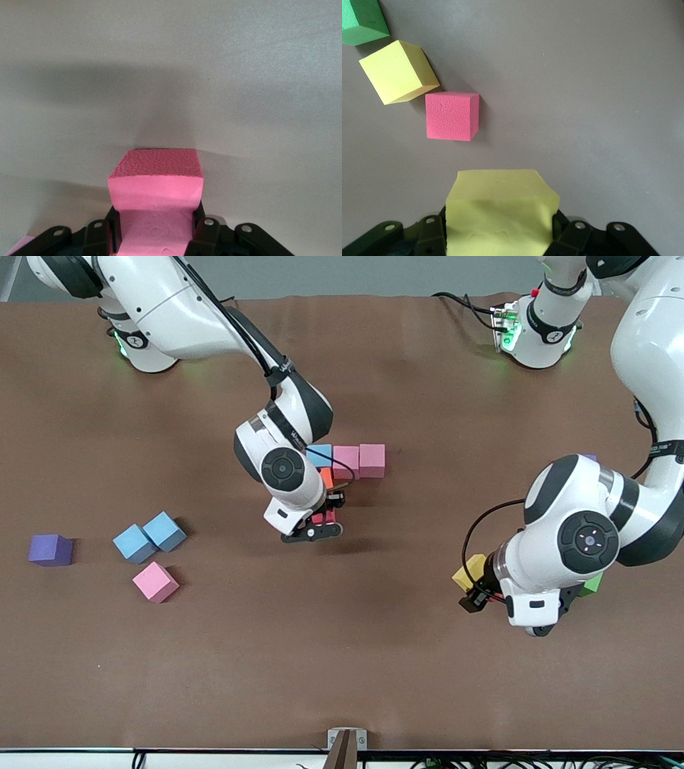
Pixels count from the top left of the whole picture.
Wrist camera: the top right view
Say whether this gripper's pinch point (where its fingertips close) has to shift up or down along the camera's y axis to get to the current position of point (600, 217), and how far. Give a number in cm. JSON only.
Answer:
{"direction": "down", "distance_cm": 9.9}

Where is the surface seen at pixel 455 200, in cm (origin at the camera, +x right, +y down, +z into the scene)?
(-3.2, 3.8, 11.1)

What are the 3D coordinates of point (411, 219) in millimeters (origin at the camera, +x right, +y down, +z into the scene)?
(-193, 168, 386)

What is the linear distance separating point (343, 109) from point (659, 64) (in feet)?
1.651

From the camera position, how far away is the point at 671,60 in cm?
31.0

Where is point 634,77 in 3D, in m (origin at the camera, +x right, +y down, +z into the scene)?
(0.186, -0.081, 0.317)

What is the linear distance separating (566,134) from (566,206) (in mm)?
136

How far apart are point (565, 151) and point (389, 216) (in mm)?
346

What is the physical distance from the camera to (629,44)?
1.001 feet

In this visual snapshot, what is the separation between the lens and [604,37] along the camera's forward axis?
0.303m

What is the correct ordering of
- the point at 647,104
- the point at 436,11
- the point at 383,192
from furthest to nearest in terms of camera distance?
the point at 383,192 → the point at 647,104 → the point at 436,11

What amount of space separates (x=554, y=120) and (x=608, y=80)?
0.103m

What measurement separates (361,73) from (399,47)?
0.387 ft

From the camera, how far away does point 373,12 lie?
0.281 metres

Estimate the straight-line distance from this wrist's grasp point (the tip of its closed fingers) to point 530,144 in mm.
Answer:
190

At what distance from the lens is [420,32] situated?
30.5 centimetres

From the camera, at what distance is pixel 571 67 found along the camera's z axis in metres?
0.315

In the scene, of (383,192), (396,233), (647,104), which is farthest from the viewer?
(383,192)

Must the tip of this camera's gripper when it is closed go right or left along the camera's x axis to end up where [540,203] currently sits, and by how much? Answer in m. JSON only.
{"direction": "right", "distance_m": 0.025}

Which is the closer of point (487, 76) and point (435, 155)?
point (487, 76)

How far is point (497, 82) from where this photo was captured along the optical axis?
322 mm

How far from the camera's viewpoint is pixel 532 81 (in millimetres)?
321

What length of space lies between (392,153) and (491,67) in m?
0.226

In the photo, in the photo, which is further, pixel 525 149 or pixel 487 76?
pixel 525 149

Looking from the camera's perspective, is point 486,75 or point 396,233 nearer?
point 396,233

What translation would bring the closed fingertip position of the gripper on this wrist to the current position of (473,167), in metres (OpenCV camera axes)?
(-0.061, 0.003, 0.194)

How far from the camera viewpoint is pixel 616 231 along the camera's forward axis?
101 mm
